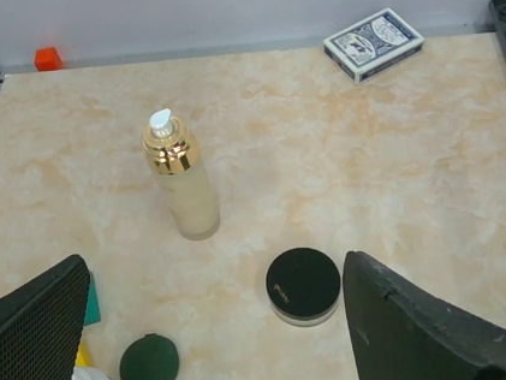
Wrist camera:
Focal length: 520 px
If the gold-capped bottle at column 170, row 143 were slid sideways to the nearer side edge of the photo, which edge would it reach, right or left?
left
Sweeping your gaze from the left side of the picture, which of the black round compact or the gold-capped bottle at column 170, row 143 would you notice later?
the black round compact
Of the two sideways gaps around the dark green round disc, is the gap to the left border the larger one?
no
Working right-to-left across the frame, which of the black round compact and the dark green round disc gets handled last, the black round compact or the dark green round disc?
the dark green round disc
